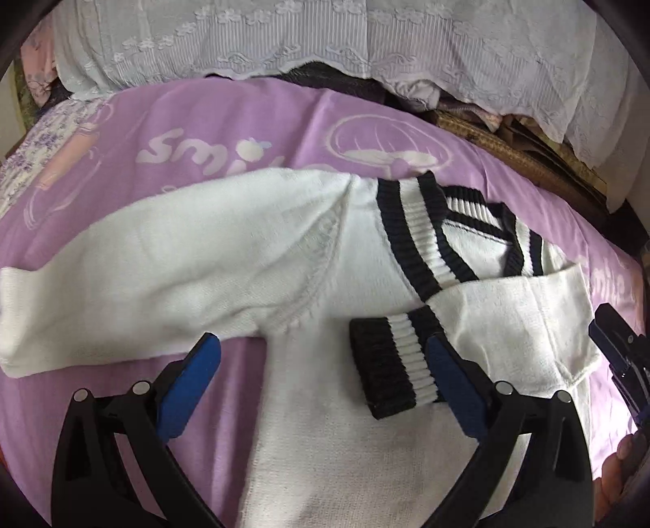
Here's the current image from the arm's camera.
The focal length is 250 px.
What's the range from the camera to the outstretched sleeve seen at (122, 284) in inches? Answer in a sentence.
Answer: It's about 5.2 in away.
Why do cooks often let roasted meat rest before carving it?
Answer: Resting helps the meat keep its juices when it is cut.
Based on this photo, what's the distance between the outstretched sleeve seen at (122, 284) and the point seen at (252, 122) in inches? Answer in a sentence.
Answer: I get 9.3 in.
How far away does pixel (261, 182) sit from the point where this was shot in inches? Tell me briefly.
Answer: Maybe 7.9 in.
From the viewpoint of this shot, is the point seen at (252, 122) under 23 in away? (yes/no)
Answer: Yes.
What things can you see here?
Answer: There is a white knitted sweater with striped trim, a purple printed cloth, a white lacy cloth, black grippers with blue pads, and part of a hand.
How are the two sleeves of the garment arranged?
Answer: One stretched out, one folded across
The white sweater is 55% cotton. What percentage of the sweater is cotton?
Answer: The sweater is 55% cotton.
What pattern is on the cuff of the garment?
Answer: Black and white stripes
